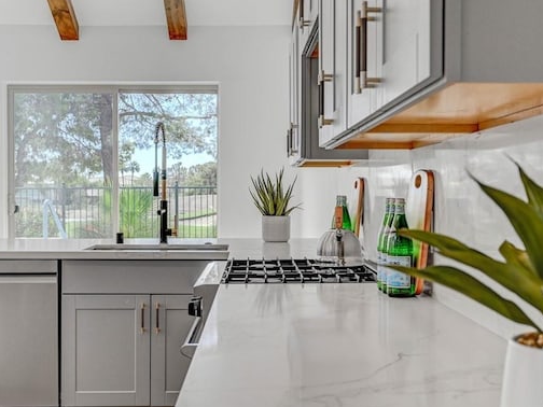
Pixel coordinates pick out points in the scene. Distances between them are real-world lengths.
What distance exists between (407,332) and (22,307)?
2.37m

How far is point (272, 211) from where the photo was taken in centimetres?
367

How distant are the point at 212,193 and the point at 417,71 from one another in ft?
16.1

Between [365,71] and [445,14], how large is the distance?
0.37 m

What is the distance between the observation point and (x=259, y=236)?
561 centimetres

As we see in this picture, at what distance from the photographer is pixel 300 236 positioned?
557 cm

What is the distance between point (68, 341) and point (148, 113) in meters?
2.91

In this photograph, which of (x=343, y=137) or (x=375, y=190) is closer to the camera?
(x=343, y=137)

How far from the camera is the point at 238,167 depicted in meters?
5.54

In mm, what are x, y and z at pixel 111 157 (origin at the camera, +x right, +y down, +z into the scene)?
(-1399, -401, 5617)

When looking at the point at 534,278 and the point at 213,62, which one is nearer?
the point at 534,278

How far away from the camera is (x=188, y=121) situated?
5.67m

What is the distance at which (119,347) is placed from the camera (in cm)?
314

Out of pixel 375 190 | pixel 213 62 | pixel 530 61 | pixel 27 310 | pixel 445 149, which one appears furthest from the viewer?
pixel 213 62

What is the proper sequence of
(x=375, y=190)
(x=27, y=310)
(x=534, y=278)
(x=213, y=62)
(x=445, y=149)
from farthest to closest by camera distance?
(x=213, y=62), (x=27, y=310), (x=375, y=190), (x=445, y=149), (x=534, y=278)

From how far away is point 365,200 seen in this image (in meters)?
2.64

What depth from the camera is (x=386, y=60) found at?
3.32ft

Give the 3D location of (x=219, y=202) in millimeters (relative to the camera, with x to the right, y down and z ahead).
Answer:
(-452, -5, 5564)

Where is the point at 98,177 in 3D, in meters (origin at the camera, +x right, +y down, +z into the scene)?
(-1.52, -0.23, 5.63)

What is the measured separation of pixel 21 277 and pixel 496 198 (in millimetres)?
2986

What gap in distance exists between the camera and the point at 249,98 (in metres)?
5.51

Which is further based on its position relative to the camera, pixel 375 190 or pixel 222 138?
pixel 222 138

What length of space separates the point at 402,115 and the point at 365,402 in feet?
1.72
